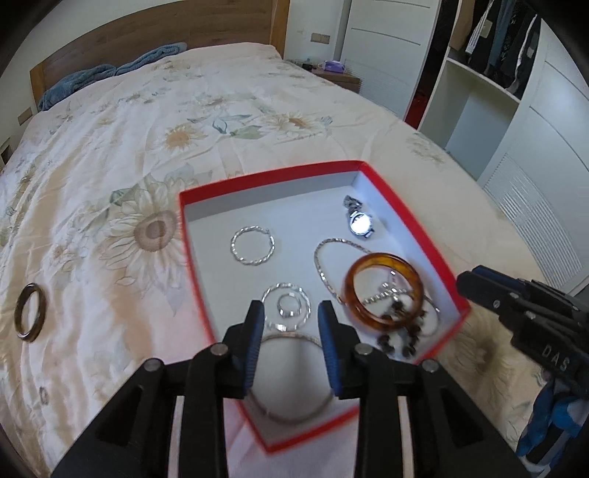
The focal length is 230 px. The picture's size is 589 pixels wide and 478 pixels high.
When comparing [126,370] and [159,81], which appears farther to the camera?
[159,81]

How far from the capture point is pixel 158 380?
0.057 m

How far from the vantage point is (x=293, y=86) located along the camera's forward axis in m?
0.543

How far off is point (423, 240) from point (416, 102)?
139.3cm

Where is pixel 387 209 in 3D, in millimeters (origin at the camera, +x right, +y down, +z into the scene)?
(105, -43, 233)

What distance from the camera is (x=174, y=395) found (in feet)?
0.207

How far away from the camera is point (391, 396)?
0.053 metres

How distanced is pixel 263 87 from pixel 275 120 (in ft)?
0.899

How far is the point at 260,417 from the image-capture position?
0.404ft

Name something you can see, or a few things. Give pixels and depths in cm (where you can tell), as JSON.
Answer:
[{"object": "small ring", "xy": [43, 395]}, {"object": "red box", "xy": [405, 217], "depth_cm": 21.4}, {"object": "sunflower bedspread", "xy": [155, 154], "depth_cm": 27.5}, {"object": "dark bangle", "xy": [30, 313]}, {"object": "twisted silver hoop", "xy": [252, 245]}, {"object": "watch", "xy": [361, 223], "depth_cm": 22.9}]

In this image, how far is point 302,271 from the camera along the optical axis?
0.639 ft

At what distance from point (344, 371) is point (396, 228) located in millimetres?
194

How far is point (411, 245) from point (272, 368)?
17.7cm

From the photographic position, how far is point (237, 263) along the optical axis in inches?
7.44

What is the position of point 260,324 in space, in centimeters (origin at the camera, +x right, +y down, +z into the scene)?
(-1.5, 3.8, 10.6)

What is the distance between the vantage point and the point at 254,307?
0.113m

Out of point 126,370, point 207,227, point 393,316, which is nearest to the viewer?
point 126,370

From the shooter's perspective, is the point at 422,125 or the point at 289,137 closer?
the point at 289,137
